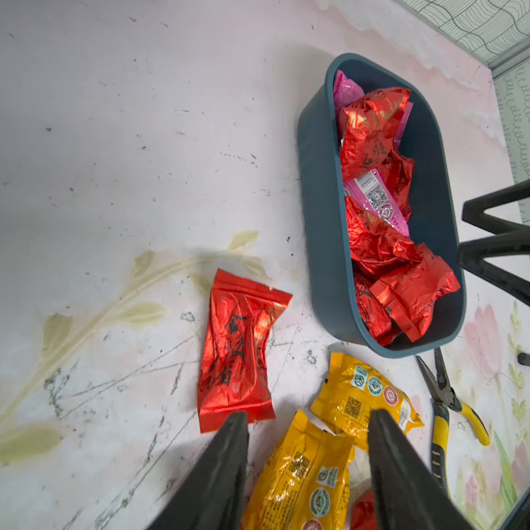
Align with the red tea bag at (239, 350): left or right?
Left, that's it.
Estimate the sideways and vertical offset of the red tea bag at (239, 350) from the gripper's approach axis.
It's 4.8cm left and 5.9cm down.
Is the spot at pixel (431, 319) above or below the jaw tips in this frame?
The spot at pixel (431, 319) appears above the jaw tips in the frame.
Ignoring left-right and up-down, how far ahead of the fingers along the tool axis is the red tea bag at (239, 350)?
That'd be 9.7cm.
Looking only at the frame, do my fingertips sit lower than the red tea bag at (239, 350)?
Yes.
